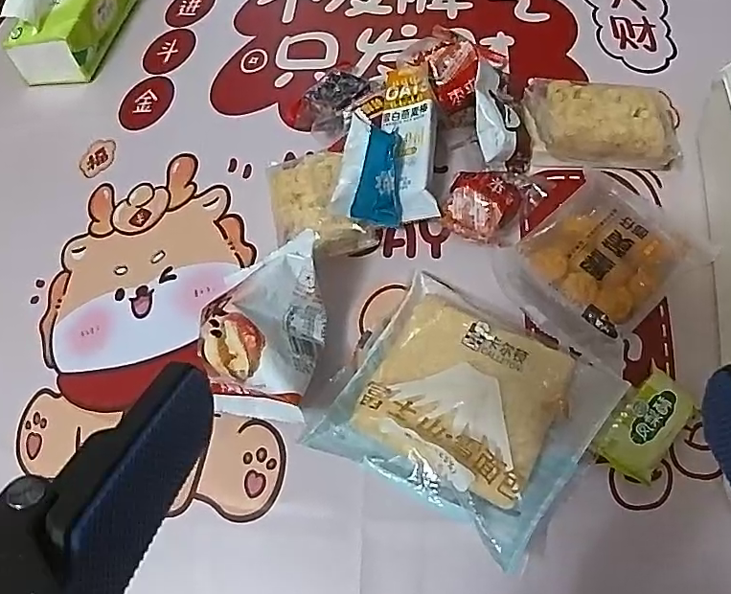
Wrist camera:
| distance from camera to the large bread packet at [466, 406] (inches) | 12.4 |
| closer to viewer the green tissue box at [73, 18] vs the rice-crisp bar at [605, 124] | rice-crisp bar |
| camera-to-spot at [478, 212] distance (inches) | 14.6 |
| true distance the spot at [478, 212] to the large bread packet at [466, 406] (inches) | 5.0 |
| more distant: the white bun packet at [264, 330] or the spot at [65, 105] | spot at [65, 105] |
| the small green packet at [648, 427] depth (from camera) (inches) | 12.2 |
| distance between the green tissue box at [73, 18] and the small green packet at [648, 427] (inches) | 22.8 |
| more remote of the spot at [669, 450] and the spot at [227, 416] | spot at [227, 416] |
